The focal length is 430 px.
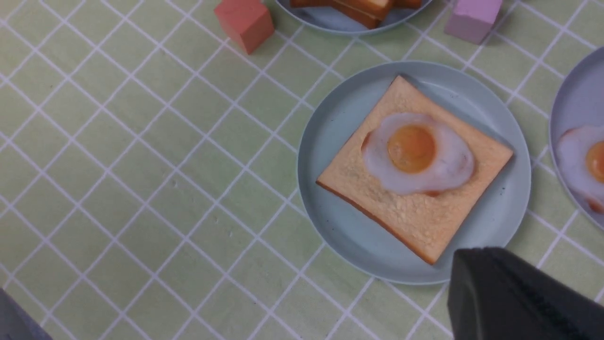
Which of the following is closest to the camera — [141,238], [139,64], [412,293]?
[412,293]

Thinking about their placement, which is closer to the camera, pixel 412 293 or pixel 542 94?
pixel 412 293

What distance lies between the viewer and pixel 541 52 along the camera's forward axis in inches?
15.09

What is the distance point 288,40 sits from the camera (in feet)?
1.32

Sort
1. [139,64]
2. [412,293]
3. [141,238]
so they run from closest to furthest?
[412,293], [141,238], [139,64]

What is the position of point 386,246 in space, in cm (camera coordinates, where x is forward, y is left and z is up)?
(35.4, -6.2, -5.7)

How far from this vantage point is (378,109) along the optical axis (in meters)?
0.36

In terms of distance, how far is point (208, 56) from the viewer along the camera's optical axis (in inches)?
15.97

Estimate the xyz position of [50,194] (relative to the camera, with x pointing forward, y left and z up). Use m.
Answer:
(0.386, 0.233, -0.015)

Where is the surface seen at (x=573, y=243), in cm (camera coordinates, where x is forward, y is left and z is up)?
(34.5, -21.0, -5.3)

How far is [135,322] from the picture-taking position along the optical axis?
35.6cm

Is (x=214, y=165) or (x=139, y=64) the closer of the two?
(x=214, y=165)

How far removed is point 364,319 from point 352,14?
0.26 metres

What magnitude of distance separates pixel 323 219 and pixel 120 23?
27.7 centimetres

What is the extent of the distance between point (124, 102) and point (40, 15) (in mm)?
136

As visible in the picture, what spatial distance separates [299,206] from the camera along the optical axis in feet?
1.21

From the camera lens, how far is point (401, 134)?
1.165ft

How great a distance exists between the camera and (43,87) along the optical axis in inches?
16.14

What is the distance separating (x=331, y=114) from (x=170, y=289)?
203 millimetres

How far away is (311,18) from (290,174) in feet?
0.49

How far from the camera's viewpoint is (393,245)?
35.4 centimetres

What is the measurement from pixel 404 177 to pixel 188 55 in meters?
0.23
